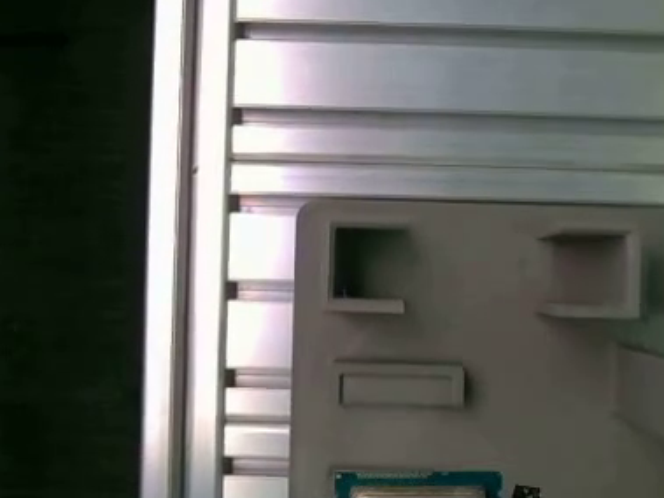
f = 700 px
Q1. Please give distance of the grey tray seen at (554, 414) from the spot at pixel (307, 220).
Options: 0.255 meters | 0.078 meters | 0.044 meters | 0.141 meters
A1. 0.141 meters

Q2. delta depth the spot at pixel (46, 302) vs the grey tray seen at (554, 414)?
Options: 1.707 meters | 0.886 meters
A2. 0.886 meters

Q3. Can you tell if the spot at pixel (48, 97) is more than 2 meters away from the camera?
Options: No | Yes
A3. No

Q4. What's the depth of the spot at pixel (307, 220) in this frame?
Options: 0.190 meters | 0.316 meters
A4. 0.316 meters

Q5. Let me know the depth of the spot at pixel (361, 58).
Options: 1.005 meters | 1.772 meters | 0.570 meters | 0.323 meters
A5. 0.323 meters

